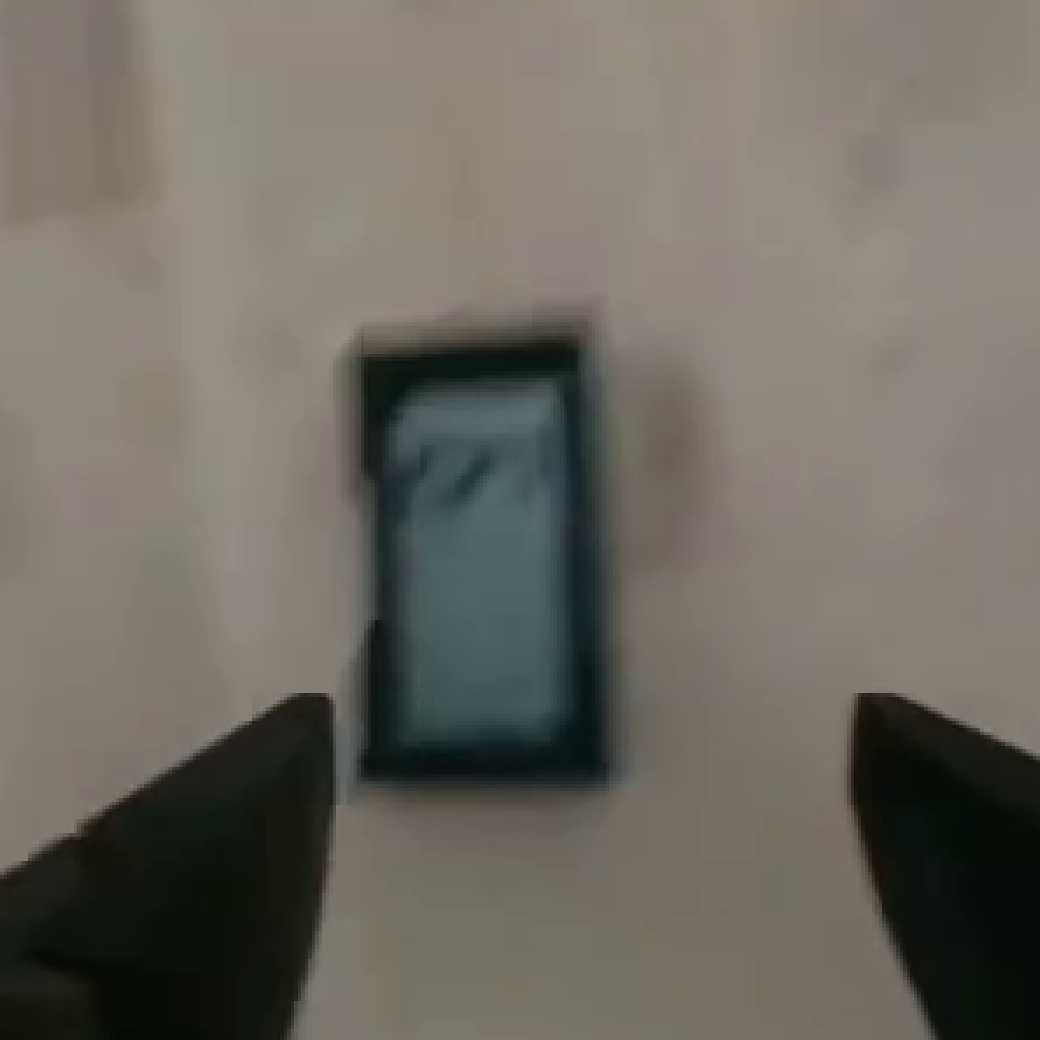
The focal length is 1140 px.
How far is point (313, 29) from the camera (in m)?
0.18
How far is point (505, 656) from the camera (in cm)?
14.5
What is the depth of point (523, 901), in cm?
15.4
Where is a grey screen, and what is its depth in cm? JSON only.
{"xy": [477, 558], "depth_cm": 14.8}
